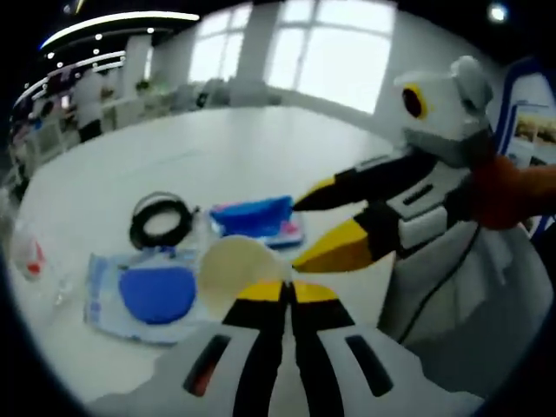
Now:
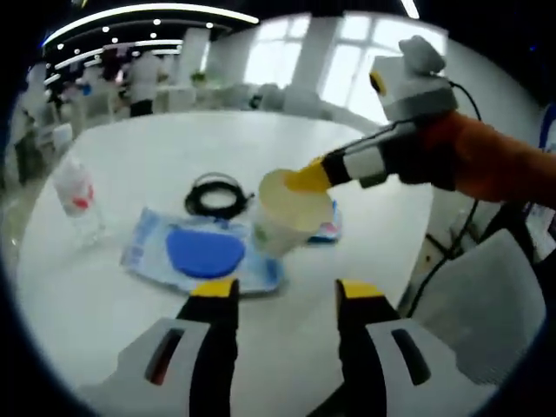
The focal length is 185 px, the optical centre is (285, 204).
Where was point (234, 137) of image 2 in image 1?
[178, 144]
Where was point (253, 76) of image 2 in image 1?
[197, 75]
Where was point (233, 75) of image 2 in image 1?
[177, 77]
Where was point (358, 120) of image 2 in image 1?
[307, 100]
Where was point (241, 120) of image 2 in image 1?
[188, 124]
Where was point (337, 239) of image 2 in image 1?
[300, 241]
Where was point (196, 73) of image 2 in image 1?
[141, 82]
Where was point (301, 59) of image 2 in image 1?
[245, 49]
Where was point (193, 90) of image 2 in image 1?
[139, 101]
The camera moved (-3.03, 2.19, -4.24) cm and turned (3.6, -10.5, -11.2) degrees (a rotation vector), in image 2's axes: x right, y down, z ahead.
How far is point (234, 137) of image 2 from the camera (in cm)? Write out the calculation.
Match in image 1: (178, 144)
Lens distortion: too large to triangulate
Depth ~ 62.2 cm
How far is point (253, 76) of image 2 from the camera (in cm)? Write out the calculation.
Match in image 1: (197, 75)
Lens distortion: too large to triangulate
Depth ~ 345.2 cm
